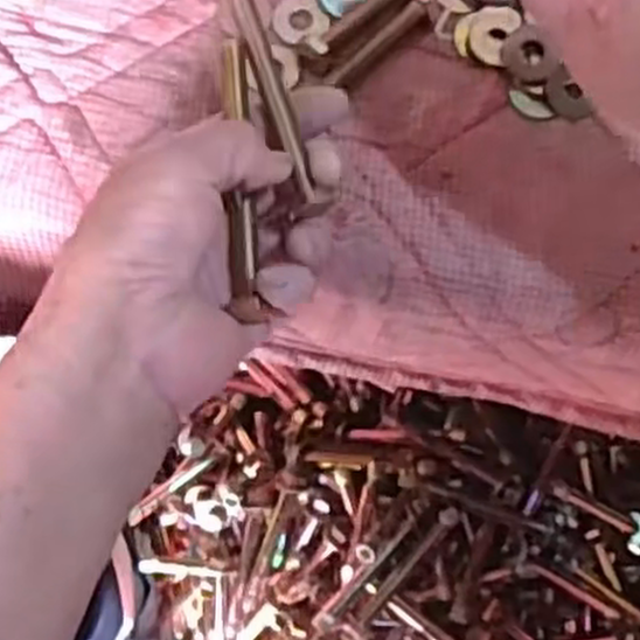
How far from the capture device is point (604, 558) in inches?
26.68

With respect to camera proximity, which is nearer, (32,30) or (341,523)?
(32,30)

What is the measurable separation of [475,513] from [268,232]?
341mm

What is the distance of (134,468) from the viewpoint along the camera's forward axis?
287 millimetres

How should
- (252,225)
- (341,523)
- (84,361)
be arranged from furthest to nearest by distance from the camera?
(341,523) > (252,225) > (84,361)

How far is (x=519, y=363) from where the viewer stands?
1.398 ft

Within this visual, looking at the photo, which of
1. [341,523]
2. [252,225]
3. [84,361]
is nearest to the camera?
[84,361]

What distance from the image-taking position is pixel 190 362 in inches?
11.87

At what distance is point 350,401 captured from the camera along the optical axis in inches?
28.39

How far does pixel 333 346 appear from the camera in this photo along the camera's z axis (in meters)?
0.454

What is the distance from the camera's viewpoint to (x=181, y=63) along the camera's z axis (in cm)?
40.4

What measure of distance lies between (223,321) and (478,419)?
0.377 m

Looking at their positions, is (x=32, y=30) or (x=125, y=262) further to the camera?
(x=32, y=30)

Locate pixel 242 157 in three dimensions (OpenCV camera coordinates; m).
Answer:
(-0.027, -0.054, 0.314)

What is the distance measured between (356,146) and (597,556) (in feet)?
1.340

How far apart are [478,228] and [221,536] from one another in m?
0.400

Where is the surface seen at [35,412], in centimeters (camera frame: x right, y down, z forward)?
(-8.5, 2.8, 26.9)

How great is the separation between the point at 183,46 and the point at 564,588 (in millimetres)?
440

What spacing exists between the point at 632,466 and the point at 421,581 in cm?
23.7

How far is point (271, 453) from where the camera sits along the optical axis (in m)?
0.725

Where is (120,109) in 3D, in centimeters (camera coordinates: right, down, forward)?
(-8.5, -8.8, 39.4)

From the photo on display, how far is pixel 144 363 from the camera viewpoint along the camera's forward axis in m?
0.286

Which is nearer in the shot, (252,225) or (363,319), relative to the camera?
(252,225)
